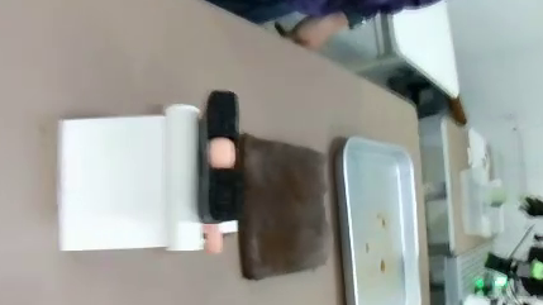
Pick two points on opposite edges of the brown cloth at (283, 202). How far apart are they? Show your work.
Actual span ~ 16.0 cm
Endpoints: (283, 143), (283, 273)
Apparent span = 273 - 143 = 130 px
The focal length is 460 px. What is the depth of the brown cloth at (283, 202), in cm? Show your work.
Distance from the camera = focal length * actual span / apparent span = 460 * 16.0 / 130 = 56.6 cm
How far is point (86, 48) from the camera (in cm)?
35.0
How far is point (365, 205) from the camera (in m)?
0.776
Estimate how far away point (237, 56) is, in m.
0.525
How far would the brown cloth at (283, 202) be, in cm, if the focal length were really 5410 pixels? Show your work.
Distance from the camera = focal length * actual span / apparent span = 5410 * 16.0 / 130 = 665.8 cm
